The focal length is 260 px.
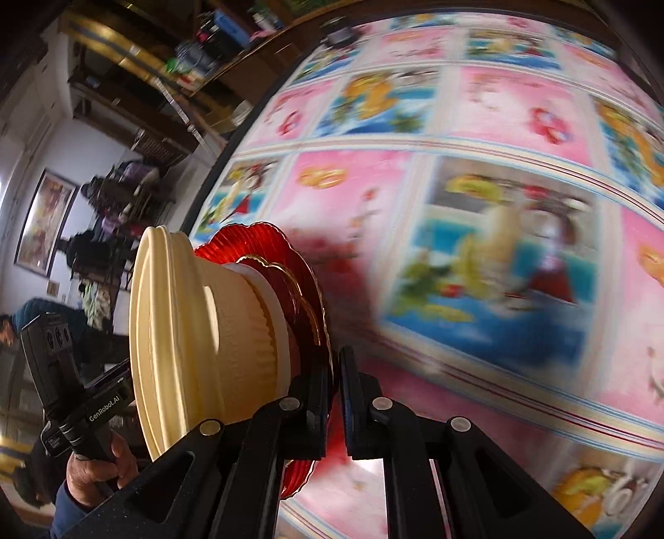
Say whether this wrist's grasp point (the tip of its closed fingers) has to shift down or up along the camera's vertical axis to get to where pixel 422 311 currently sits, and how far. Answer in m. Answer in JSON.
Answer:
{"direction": "up", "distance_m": 0.022}

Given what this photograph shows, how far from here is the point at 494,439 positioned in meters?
0.10

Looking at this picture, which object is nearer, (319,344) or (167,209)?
(319,344)

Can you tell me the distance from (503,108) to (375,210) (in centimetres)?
15.4

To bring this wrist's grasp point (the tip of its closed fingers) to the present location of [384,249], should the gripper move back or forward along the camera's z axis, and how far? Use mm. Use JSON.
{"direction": "forward", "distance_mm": 37}

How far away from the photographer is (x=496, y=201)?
5.14 inches

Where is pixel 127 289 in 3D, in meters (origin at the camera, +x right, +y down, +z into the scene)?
(-2.798, 0.043, 2.745)

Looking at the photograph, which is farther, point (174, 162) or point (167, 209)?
point (174, 162)

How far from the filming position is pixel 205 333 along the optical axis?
0.267 feet

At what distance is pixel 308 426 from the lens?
0.07m

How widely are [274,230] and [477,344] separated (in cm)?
13.7

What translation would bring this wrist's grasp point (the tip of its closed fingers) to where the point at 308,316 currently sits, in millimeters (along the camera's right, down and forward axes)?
(-11, -21, 2)

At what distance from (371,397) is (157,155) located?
460.7 centimetres

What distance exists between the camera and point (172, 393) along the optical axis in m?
0.07

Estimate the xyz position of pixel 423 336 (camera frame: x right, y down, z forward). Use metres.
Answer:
(0.055, 0.029, 0.138)

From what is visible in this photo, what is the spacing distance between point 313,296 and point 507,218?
0.13m

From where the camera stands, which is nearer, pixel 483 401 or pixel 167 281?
pixel 167 281

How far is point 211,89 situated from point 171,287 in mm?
2187

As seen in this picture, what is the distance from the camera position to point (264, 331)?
0.357 ft

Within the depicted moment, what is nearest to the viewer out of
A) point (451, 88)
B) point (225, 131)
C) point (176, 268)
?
point (176, 268)

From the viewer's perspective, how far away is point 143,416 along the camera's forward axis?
0.13 meters

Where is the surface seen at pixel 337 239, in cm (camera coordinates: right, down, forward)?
(0.7, -3.5, 18.9)

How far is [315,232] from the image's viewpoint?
20.2cm

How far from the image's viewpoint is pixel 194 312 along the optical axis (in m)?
0.08

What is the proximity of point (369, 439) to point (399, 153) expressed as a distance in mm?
196

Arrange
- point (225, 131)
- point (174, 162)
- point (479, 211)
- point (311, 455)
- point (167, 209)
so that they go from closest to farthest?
point (311, 455) < point (479, 211) < point (225, 131) < point (167, 209) < point (174, 162)

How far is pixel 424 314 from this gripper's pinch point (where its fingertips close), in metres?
0.06
